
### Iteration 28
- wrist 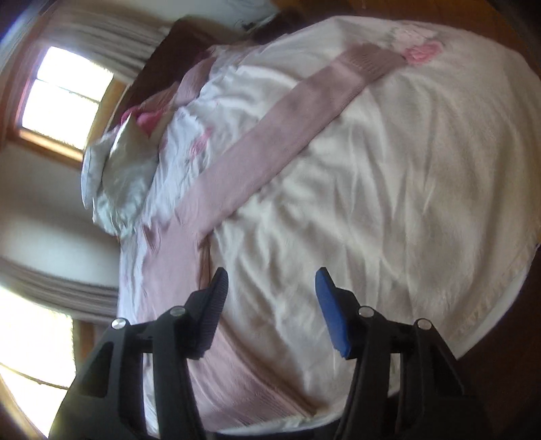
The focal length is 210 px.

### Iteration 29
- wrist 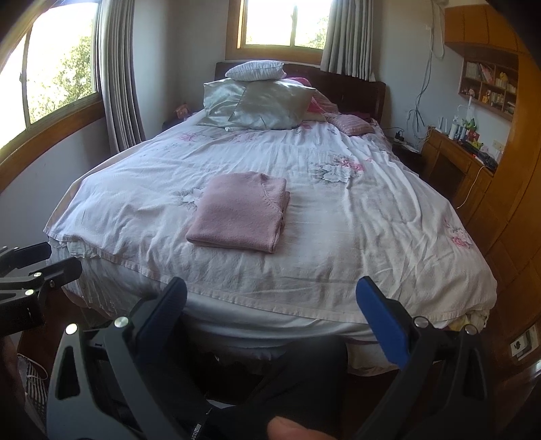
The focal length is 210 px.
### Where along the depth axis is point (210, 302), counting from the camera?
Approximately 17.0 inches.

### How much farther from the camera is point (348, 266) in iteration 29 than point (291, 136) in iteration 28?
6.4 inches.

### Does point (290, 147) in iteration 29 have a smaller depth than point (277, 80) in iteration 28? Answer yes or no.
No.

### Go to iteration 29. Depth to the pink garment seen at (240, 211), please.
Approximately 19.8 inches.

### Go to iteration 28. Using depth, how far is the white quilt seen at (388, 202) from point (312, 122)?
Approximately 6.6 inches.

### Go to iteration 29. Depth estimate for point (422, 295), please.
Approximately 15.9 inches.

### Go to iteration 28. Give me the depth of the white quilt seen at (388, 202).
Approximately 7.0 inches.

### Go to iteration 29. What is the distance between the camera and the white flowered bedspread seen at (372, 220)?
Approximately 22.5 inches.

